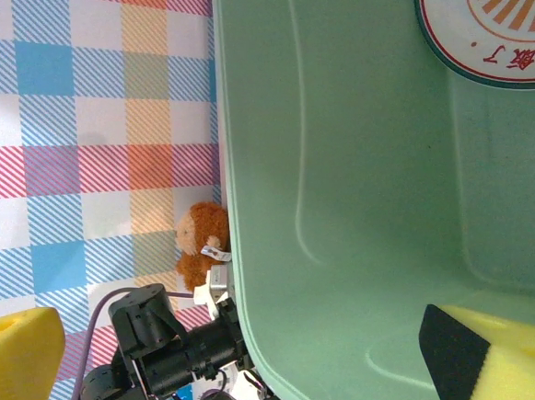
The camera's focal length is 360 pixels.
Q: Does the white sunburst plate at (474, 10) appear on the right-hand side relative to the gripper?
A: Yes.
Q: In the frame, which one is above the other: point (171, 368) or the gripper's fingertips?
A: The gripper's fingertips appear above point (171, 368) in the frame.
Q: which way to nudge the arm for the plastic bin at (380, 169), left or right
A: Right, that's it.
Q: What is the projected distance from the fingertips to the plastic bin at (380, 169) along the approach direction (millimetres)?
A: Approximately 171 millimetres.
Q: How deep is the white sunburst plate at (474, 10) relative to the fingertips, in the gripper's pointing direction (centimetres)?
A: The white sunburst plate at (474, 10): 21 centimetres.
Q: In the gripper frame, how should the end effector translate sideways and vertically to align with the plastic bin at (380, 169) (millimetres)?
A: It's 102 millimetres to the right and 30 millimetres down.
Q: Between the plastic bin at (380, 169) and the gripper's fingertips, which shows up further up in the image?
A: In the image, the plastic bin at (380, 169) appears further up.
